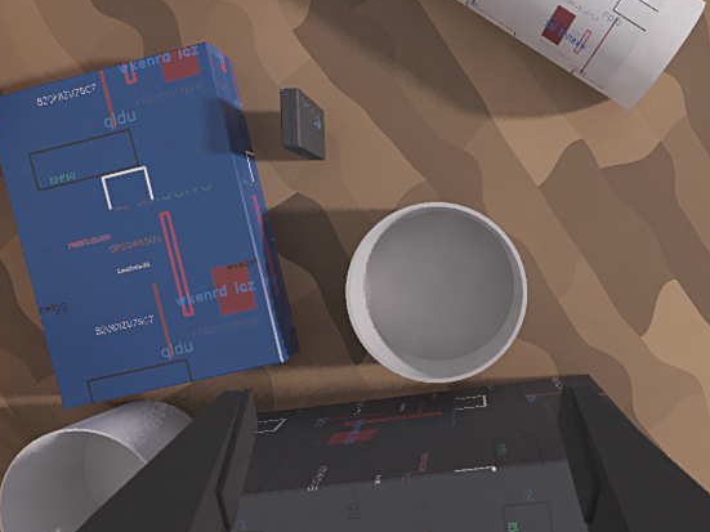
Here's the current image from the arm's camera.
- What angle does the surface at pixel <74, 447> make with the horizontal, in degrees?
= 87
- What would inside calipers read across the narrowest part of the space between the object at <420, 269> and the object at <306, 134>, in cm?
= 5
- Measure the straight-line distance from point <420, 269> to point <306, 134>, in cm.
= 8
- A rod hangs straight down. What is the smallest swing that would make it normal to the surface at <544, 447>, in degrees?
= 90
